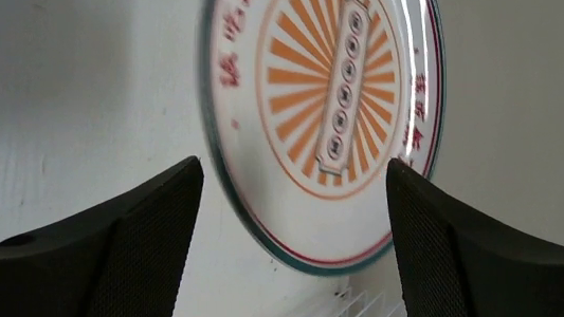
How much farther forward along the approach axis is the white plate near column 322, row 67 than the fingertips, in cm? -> 4.7 cm along the approach axis.
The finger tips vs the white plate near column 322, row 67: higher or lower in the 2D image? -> The finger tips are lower in the 2D image.
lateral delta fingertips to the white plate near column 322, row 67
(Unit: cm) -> 1.1 cm to the right.
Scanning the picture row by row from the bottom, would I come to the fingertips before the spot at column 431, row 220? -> No.
